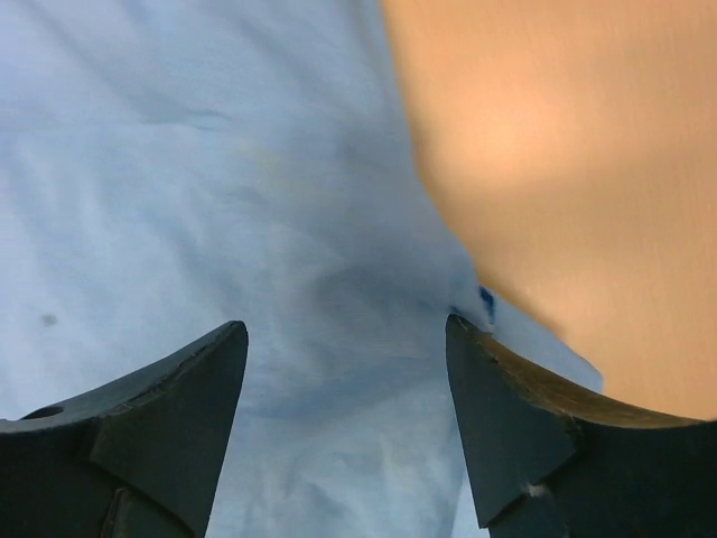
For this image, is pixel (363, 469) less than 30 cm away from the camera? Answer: yes
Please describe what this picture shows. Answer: A close-up, slightly blurry view of wrinkled light blue cloth on an orange-tan surface, with two dark gripper fingers at the bottom.
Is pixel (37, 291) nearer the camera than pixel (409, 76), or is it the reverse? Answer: pixel (409, 76)
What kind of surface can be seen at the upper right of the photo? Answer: It is a plain, smooth surface with an orange-tan colour.
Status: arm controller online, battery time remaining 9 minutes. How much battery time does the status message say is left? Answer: 9 minutes
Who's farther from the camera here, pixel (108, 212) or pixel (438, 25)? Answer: pixel (108, 212)
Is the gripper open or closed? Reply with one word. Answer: Open
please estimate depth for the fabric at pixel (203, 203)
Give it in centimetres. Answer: 17.3 cm
